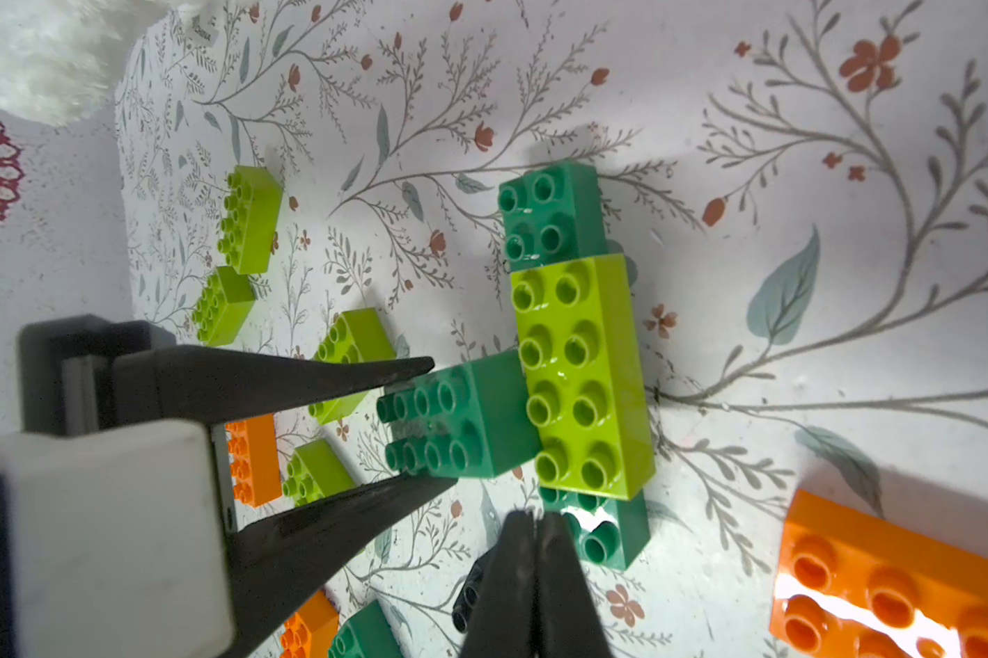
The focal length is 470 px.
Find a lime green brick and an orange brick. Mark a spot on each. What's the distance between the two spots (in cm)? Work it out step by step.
Lime green brick: pixel (570, 299), depth: about 14.2 cm
Orange brick: pixel (941, 627), depth: about 10.4 cm
Offset across the image: about 10.4 cm
Depth offset = 14.2 - 10.4 = 3.8 cm
Straight-line distance = sqrt(offset across the image^2 + depth offset^2) = sqrt(10.4^2 + 3.8^2) = 11.1 cm
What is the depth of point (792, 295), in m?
0.14
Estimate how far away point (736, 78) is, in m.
0.14
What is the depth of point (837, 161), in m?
0.13
